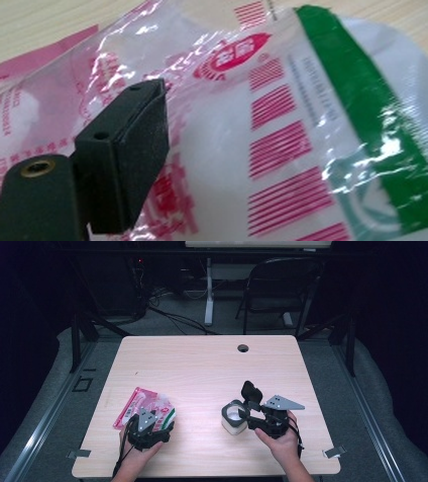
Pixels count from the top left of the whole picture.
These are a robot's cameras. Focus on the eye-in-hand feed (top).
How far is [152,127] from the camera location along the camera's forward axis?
0.09 meters

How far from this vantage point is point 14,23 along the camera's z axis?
26.1 centimetres

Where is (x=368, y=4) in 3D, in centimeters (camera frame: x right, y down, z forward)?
(10.9, -8.1, 21.2)

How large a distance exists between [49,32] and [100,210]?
8.40 inches

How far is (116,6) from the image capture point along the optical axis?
25.3 cm

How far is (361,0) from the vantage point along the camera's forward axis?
0.706ft

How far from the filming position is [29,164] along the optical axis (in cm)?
7.5

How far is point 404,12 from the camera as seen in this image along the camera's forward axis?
202mm

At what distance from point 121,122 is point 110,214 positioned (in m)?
0.02

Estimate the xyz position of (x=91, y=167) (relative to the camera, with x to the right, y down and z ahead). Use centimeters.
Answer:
(-2.7, 1.0, 7.5)

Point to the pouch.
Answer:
[294,146]

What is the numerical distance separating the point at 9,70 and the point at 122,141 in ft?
0.63

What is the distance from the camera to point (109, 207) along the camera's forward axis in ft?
0.25

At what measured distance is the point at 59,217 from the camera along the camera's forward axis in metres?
0.06
